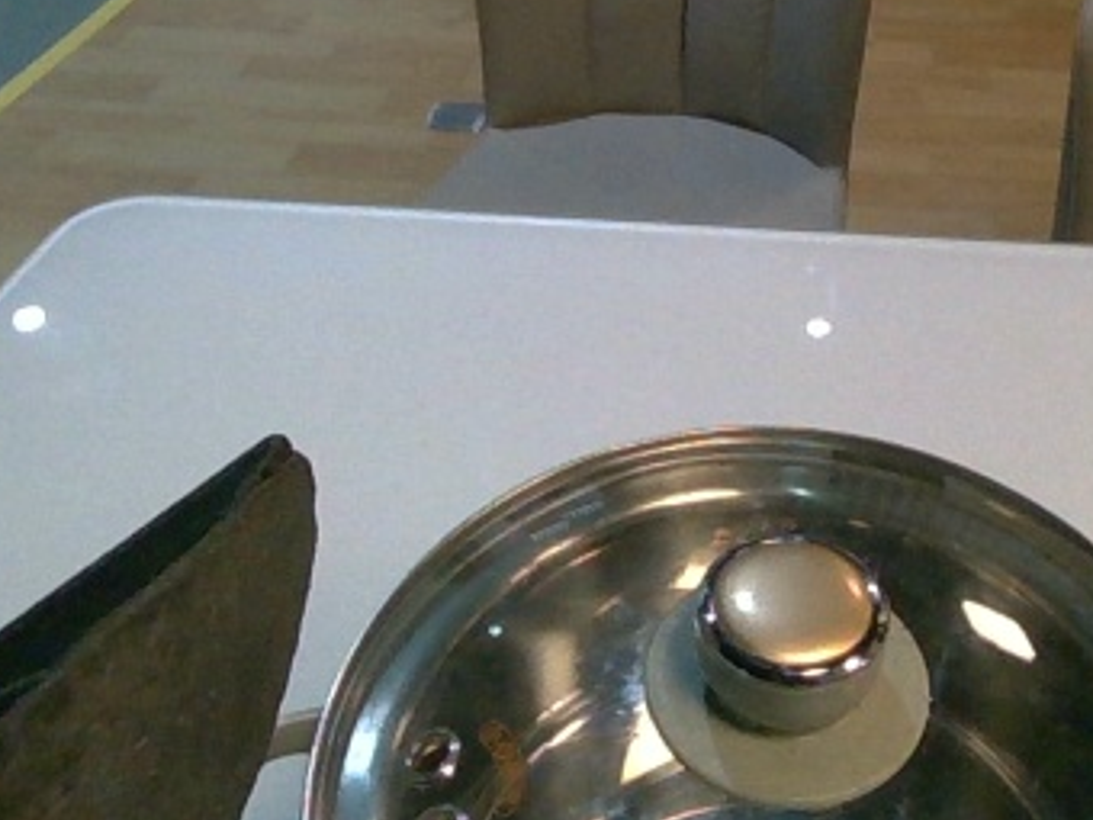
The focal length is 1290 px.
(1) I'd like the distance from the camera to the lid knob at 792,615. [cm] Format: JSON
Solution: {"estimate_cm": 29.8}
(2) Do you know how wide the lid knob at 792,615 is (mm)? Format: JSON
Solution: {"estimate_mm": 42}
